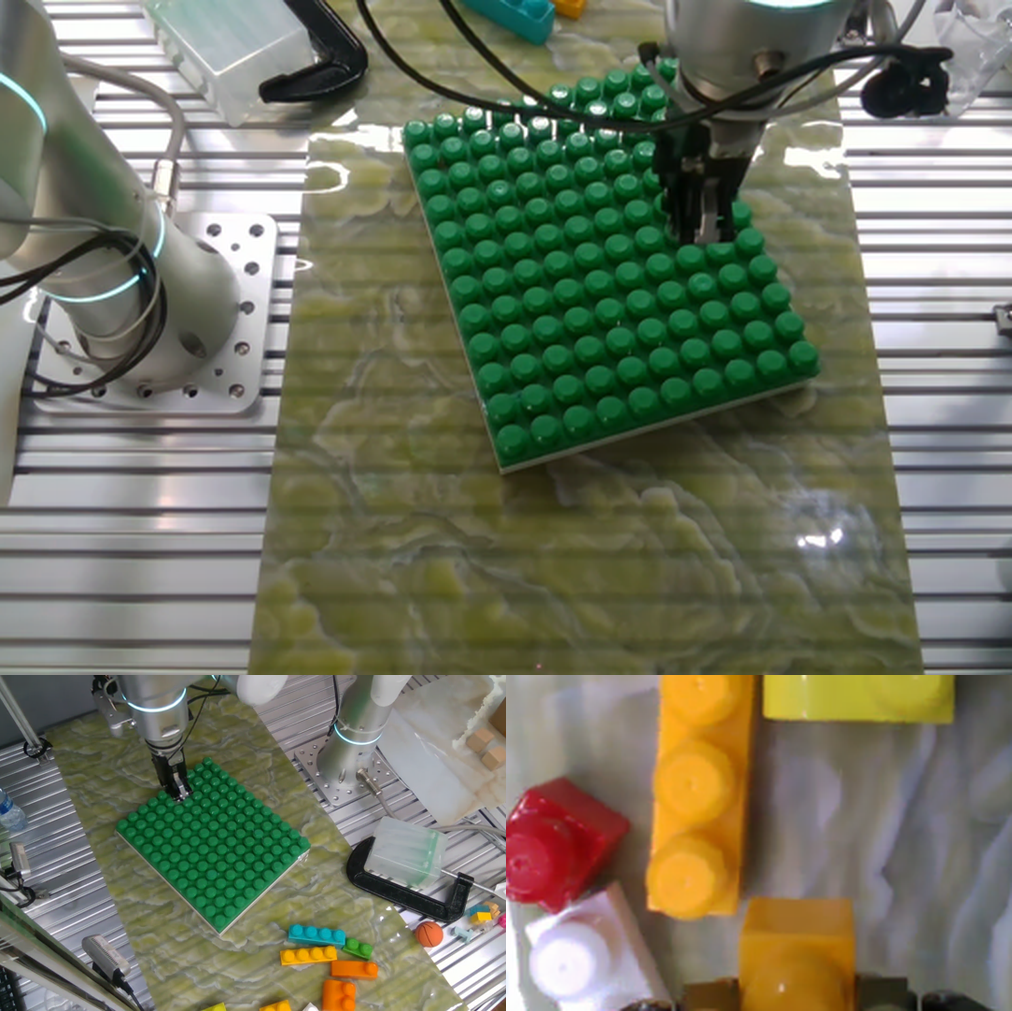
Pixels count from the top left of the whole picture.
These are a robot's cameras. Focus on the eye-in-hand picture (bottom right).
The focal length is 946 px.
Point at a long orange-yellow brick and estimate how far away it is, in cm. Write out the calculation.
Position in the image: (699, 730)
Edge pixels: (660, 729), (753, 735)
Size in the image = sqrt((753 - 660)**2 + (735 - 729)**2) = 93 px
Physical size ~ 3.1 cm
Distance from the camera = focal length * physical size / size in the image = 946 * 3.1 / 93 = 31.5 cm
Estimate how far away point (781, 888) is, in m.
0.343
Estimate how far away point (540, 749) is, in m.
0.341
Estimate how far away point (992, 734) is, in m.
0.338
